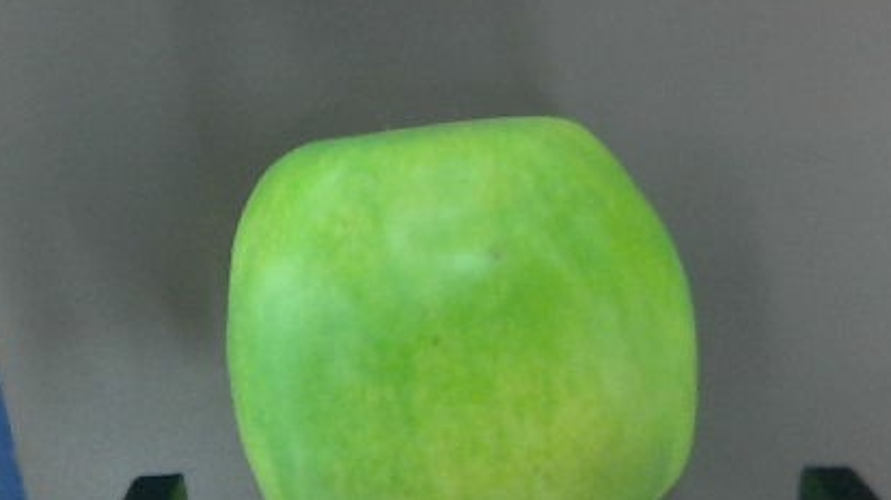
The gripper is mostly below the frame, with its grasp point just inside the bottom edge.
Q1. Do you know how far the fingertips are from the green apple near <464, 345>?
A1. Roughly 0.024 meters.

